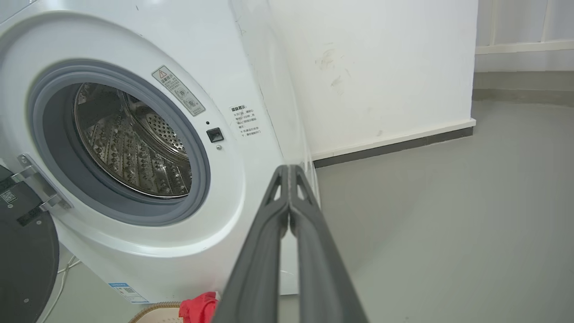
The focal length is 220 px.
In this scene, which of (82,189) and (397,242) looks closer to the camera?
(82,189)

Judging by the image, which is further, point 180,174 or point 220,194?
point 180,174

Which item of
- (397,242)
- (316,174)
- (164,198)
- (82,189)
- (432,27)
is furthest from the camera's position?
(316,174)

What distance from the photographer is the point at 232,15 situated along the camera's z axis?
0.259 metres

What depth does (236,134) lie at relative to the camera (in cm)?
33.4

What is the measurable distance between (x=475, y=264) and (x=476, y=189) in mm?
278

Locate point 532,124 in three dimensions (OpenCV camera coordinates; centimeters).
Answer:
(100.5, -13.7, 85.3)

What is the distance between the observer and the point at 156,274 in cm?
55.3

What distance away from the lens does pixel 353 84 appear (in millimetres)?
863

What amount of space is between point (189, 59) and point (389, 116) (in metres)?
0.835

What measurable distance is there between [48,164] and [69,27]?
0.951 feet

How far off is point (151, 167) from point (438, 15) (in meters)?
1.104

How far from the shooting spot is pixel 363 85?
2.825 feet

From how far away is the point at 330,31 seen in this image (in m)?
0.781

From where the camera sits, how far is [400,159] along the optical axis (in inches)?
36.83

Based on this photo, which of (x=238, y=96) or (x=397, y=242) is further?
(x=397, y=242)

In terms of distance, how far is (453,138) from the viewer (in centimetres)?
93.1

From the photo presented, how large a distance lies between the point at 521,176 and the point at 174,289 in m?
1.095

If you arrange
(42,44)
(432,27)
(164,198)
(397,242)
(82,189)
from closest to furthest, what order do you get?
(42,44)
(82,189)
(164,198)
(397,242)
(432,27)

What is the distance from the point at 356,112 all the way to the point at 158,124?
0.761 metres

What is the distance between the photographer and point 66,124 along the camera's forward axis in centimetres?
43.7

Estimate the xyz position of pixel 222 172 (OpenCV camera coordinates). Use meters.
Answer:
(-0.113, 0.025, 0.397)

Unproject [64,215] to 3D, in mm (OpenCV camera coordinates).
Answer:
(-500, 130, 479)
